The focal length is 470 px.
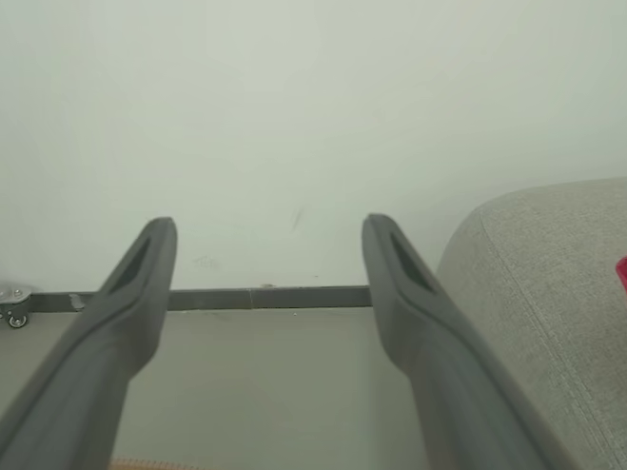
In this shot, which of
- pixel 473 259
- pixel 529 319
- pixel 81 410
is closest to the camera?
pixel 81 410

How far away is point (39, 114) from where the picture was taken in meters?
0.751

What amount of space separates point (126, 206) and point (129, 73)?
0.776 ft

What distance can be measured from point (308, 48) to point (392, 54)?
11.7 centimetres

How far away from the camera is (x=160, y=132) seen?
75.9 centimetres

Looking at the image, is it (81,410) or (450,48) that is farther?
(450,48)

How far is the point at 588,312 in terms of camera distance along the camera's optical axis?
34.7 centimetres

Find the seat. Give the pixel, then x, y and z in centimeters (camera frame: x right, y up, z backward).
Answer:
(574, 280), at (19.2, -3.4, -37.5)

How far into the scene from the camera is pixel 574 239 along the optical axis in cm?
41.6

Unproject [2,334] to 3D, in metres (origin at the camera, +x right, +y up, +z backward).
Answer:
(-0.638, -0.205, -0.886)

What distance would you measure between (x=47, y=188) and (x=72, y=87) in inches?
8.06

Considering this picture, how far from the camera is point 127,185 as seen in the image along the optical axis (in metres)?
0.807

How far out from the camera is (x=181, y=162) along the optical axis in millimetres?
783

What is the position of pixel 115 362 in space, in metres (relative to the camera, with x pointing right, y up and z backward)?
(-0.033, -0.022, -0.076)

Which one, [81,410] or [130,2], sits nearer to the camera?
[81,410]

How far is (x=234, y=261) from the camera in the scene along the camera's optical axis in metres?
0.876

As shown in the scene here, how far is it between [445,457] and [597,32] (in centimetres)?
74.8

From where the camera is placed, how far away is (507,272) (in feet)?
1.385
